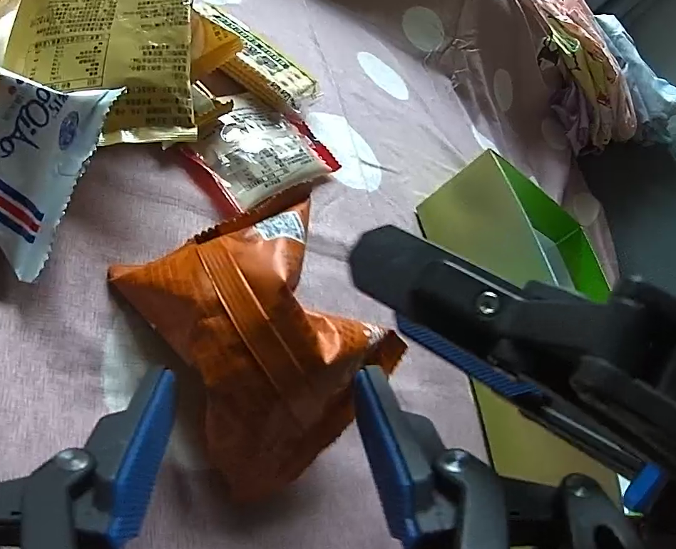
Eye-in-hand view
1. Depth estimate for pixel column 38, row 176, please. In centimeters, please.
about 10.7 cm
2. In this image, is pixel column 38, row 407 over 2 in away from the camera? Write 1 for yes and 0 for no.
1
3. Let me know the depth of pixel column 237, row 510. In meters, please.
about 0.125 m
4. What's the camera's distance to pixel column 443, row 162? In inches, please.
about 15.4 in
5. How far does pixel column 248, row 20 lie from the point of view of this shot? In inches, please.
about 11.7 in
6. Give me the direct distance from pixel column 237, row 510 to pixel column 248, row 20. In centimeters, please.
about 32.9 cm
